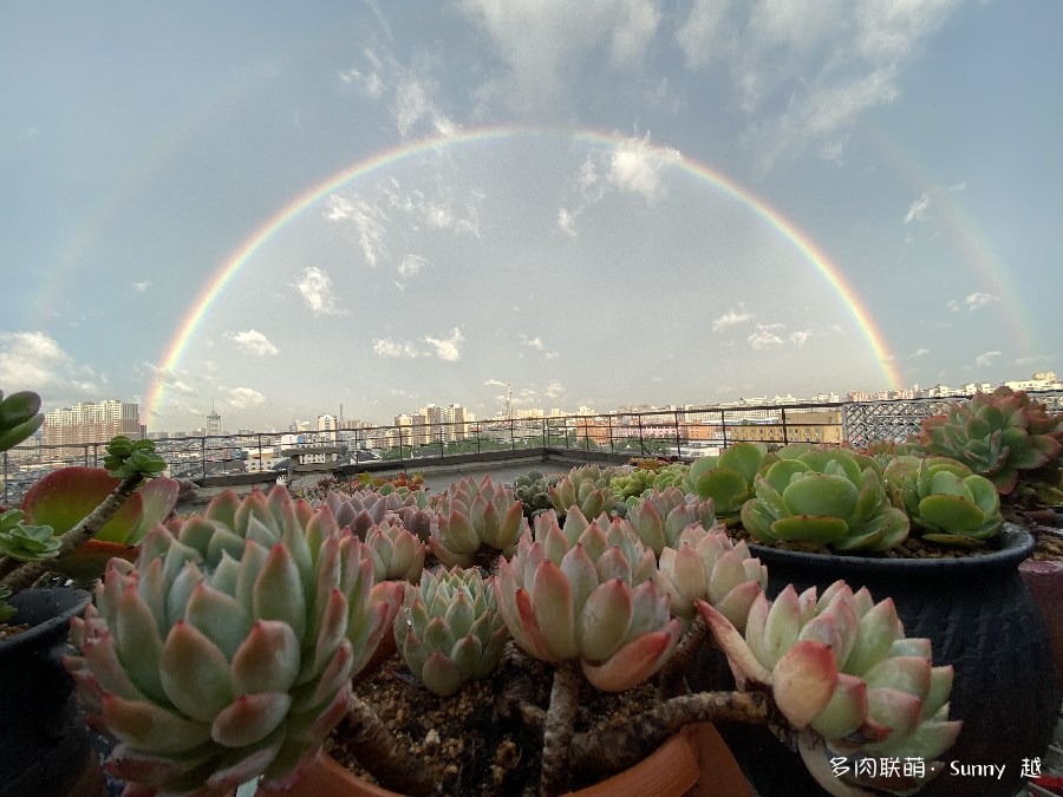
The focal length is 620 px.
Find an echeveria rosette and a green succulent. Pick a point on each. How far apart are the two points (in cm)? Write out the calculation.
Echeveria rosette: at (587, 600), depth ≈ 23.9 cm
Green succulent: at (823, 502), depth ≈ 39.8 cm
Offset across the image ≈ 16.6 cm
Depth offset = 39.8 − 23.9 = 15.9 cm
Distance = √(offset across the image² + depth offset²) = √(16.6² + 15.9²) = 23.0 cm
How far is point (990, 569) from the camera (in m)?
0.363
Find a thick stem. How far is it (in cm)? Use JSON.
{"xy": [663, 727], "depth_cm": 24.0}
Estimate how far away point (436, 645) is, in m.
0.288
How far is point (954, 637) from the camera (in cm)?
35.2
